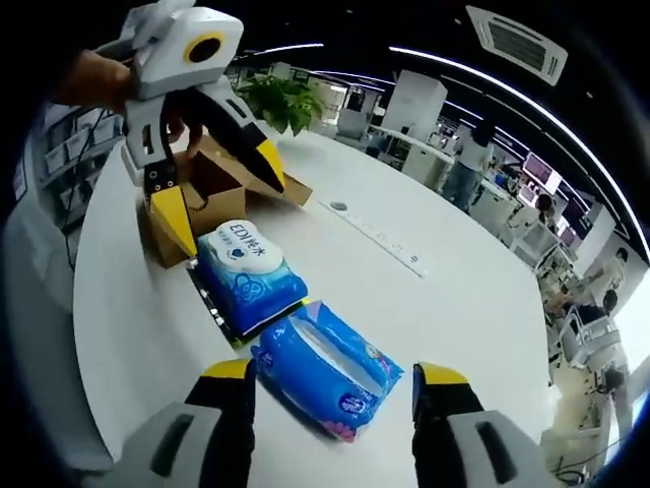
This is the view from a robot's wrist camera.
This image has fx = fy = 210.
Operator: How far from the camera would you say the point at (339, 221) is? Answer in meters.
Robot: 0.449 m
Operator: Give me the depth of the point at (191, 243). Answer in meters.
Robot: 0.110 m
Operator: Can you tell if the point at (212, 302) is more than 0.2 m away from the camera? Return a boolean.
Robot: true
